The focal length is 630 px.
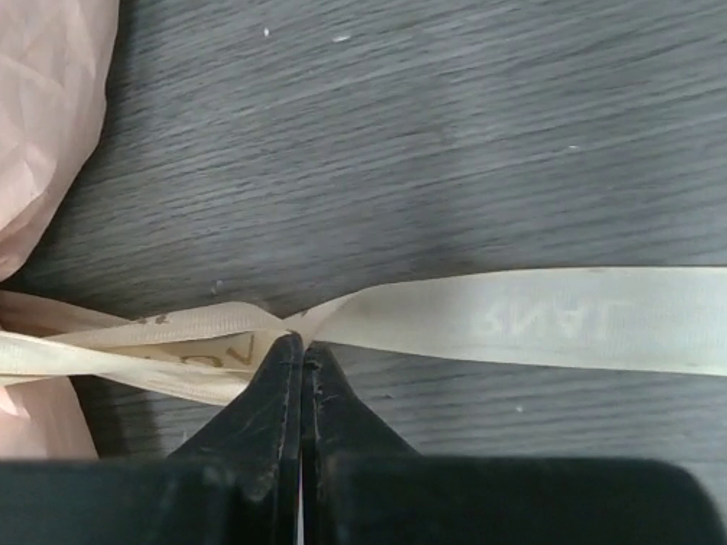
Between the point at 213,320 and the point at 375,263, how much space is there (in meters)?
0.045

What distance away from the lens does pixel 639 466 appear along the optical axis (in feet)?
0.119

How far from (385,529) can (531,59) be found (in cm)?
14.3

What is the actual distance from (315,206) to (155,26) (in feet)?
0.237

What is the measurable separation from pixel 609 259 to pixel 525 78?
0.156ft

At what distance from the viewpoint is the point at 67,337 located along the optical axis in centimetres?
14.4

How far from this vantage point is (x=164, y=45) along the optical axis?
17.9 centimetres

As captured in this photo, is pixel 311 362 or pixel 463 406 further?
pixel 463 406

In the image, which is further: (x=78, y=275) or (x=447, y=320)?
(x=78, y=275)

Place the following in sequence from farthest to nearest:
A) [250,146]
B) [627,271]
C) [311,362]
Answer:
[250,146] > [627,271] > [311,362]

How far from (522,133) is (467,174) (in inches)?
0.63

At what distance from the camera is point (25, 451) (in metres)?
0.149

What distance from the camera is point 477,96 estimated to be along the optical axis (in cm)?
15.7

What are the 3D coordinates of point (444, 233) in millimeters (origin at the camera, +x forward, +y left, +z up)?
(162, -20, 10)

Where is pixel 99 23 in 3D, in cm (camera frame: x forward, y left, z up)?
(15.3, 6.6, 6.2)

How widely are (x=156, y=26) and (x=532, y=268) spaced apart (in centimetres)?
12.6

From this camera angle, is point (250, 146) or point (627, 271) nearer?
point (627, 271)

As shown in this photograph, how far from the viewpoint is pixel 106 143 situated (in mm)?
187

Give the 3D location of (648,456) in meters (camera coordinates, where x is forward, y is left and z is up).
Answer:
(0.153, -0.068, -0.044)

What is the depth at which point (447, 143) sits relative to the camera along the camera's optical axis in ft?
0.526

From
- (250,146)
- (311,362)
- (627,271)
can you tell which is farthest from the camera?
(250,146)

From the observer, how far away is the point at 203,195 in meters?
0.179

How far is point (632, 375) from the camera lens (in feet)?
0.501
